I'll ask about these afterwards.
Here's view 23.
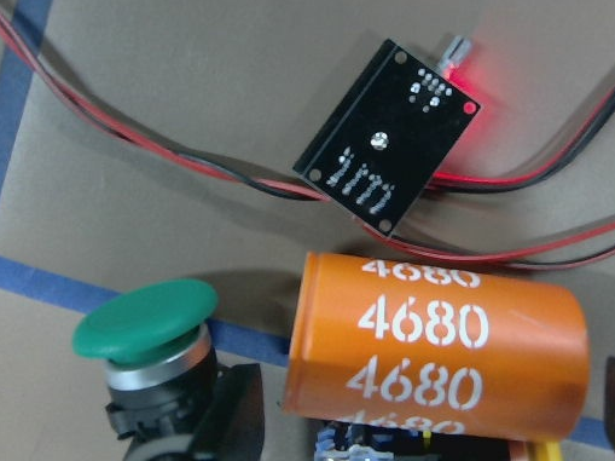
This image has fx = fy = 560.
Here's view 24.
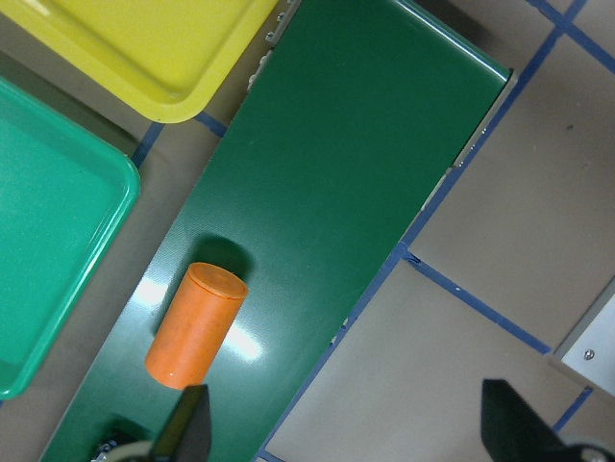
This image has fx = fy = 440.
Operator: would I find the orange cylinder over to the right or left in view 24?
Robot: Left.
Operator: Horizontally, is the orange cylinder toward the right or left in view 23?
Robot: Right.
